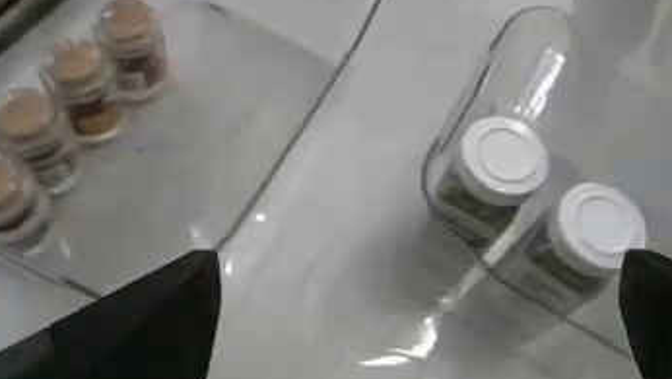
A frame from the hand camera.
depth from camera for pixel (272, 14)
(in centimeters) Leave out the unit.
47.6

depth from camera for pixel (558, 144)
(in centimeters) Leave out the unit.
45.3

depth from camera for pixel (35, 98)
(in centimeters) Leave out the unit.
34.3

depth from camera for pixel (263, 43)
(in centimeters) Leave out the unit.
46.3

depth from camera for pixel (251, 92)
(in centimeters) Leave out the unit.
44.1

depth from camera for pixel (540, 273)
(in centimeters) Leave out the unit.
31.3

